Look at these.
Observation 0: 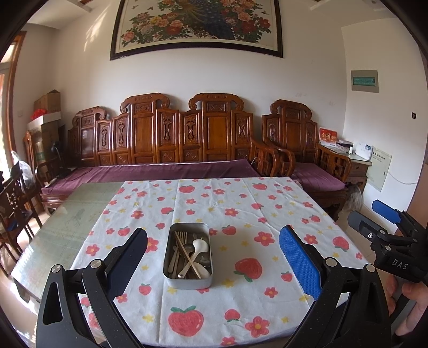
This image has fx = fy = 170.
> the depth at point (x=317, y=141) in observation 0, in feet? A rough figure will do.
5 ft
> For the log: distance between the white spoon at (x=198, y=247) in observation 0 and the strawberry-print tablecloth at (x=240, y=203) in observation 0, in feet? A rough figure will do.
1 ft
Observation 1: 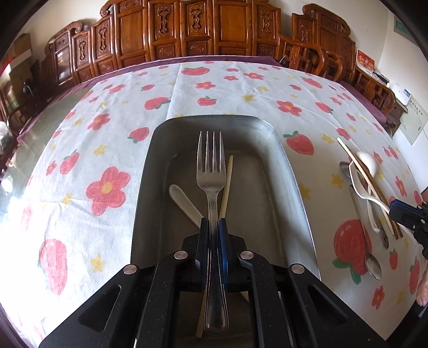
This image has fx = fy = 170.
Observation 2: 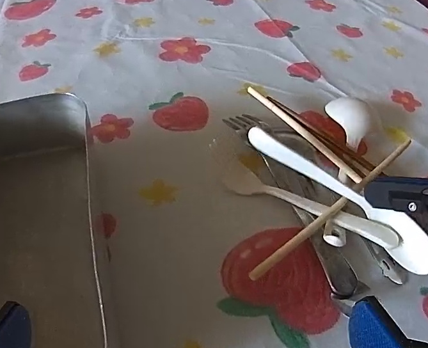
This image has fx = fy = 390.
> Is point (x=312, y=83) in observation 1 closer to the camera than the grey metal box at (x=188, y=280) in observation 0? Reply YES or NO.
NO
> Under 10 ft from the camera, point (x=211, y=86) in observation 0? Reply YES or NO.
YES
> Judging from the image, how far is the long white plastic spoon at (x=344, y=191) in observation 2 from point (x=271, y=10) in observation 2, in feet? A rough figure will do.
1 ft
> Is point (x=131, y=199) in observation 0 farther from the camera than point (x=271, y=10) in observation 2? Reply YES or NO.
YES
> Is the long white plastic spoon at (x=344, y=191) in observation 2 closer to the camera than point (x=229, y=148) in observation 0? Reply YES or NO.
YES
